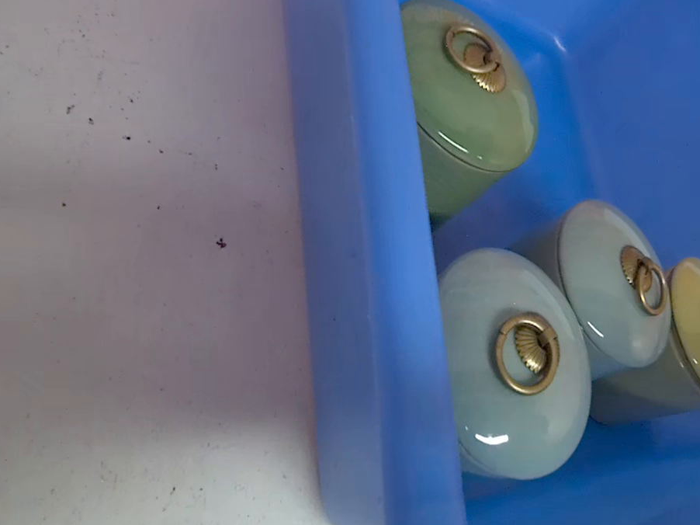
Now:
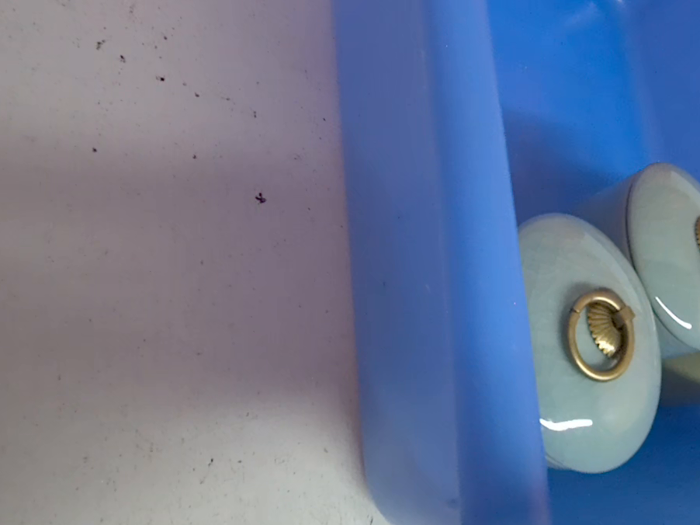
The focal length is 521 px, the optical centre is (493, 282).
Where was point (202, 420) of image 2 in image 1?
[165, 451]
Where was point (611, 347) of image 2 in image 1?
[537, 364]
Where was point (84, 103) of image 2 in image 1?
[55, 163]
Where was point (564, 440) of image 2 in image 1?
[497, 451]
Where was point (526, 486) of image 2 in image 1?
[441, 482]
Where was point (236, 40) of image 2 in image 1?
[198, 100]
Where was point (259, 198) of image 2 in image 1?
[220, 243]
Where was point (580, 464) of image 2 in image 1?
[512, 471]
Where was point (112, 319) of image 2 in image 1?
[79, 360]
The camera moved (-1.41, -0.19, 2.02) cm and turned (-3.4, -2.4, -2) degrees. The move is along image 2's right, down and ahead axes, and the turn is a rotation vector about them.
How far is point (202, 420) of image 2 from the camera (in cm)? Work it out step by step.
Same point in image 1: (165, 451)
Lens distortion: small, but non-square pixels can throw off triangulation
Depth by eye ≈ 17.5 cm
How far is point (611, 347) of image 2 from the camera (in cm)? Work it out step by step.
Same point in image 1: (537, 364)
Lens distortion: small
Without the rotation = (537, 364) rotated by (3.4, 2.4, 2) degrees = (556, 335)
Disparity in x = 556 - 611 = -55 px
Pixels from centre = 556 - 493 = 63 px
Depth = (focal length × move right - pixels from centre × move ahead) / disparity = (521 × (-1.41) - 63 × 2.02) / (-55) = (-734.61 - 127.26) / (-55) = -861.87 / (-55) = 15.7 cm
